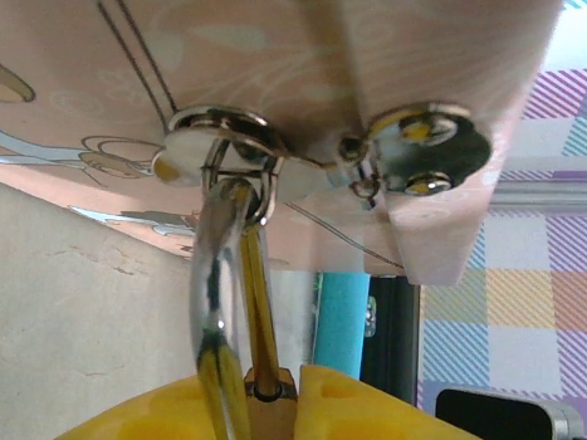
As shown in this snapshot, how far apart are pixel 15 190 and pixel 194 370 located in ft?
0.336

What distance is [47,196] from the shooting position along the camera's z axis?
9.6 centimetres

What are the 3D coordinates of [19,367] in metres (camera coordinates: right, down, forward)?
(-0.056, 0.030, 0.097)

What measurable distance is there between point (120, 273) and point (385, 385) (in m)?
0.343

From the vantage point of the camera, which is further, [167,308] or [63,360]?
[167,308]

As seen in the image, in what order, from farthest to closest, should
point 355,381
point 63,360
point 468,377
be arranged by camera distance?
point 468,377 → point 63,360 → point 355,381

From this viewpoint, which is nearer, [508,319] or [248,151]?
[248,151]

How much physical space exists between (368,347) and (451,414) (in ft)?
0.852

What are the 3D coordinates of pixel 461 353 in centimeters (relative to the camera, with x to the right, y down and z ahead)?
(24.2, 19.3, 73.3)

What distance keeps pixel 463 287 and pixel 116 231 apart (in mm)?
723

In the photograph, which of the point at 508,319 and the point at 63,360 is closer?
the point at 63,360

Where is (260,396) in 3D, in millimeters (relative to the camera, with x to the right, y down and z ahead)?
(-5, 29, 81)

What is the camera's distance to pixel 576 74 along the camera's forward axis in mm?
591

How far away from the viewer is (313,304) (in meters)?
0.360

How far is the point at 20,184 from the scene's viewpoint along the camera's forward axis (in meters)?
0.090

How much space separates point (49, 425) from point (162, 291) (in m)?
0.054

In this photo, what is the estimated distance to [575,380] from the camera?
2.264ft

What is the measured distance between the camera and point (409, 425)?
7.1cm

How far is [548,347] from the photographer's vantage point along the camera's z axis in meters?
0.715

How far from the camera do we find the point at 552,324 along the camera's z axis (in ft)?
2.386

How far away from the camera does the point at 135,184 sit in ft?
0.275

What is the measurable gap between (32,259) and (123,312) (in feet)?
0.124

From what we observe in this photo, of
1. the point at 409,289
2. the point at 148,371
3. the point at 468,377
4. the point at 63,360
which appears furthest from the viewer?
the point at 468,377
